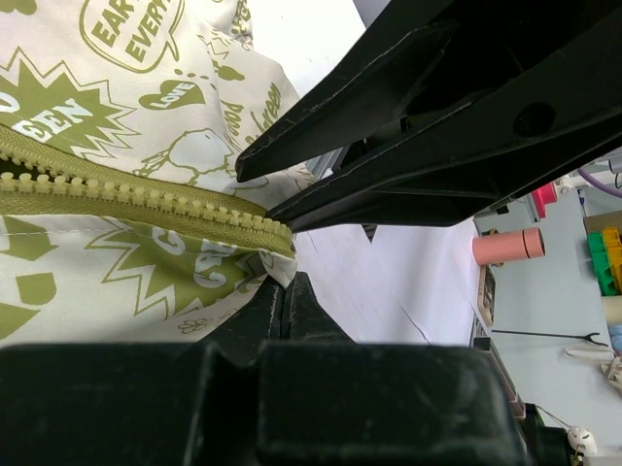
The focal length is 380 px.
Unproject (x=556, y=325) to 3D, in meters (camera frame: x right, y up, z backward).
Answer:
(1.402, -0.494, -2.093)

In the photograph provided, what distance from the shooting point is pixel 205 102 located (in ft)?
0.54

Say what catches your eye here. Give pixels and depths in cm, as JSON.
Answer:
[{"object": "olive zipper", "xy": [146, 198], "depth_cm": 11.3}, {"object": "pink cylinder", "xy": [506, 248], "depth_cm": 80.1}]

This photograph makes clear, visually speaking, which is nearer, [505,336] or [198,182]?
[198,182]

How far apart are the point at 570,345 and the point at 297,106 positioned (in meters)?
2.46

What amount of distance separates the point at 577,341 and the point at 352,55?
2.46 meters

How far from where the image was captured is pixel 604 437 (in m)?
1.75

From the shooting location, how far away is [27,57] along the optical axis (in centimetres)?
12.9

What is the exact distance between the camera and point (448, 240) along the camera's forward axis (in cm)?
73.8

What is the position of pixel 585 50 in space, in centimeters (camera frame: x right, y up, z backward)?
(6.1, 4.0, -8.2)

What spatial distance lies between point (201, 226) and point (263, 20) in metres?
0.35

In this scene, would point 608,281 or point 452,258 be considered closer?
point 452,258

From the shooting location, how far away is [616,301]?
2.04 metres

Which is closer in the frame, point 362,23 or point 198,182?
point 198,182

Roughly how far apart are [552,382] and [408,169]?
237.9 cm

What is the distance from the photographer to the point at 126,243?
121 millimetres

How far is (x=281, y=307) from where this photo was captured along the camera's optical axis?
10.6 cm

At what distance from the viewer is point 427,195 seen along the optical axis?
0.465 ft
